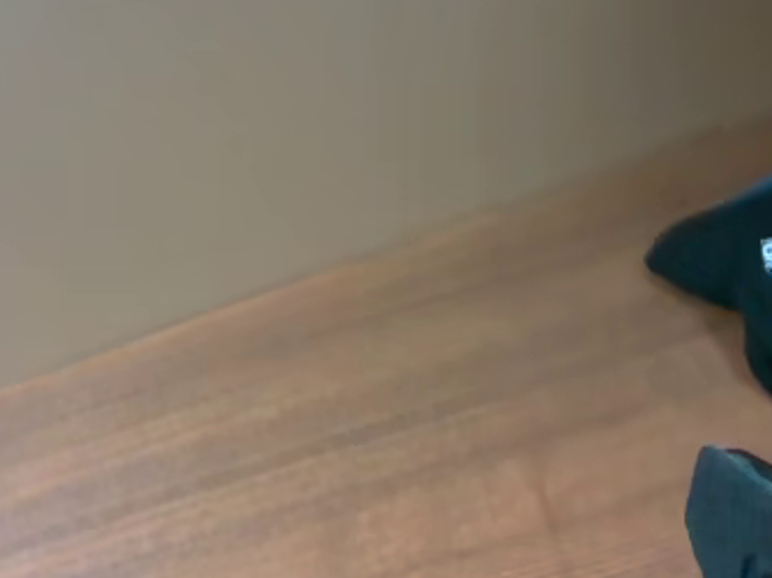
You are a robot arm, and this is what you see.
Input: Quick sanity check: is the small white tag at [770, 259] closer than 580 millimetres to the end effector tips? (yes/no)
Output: yes
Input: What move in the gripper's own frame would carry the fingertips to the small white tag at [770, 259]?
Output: 225 millimetres to the right, 120 millimetres down, 282 millimetres forward
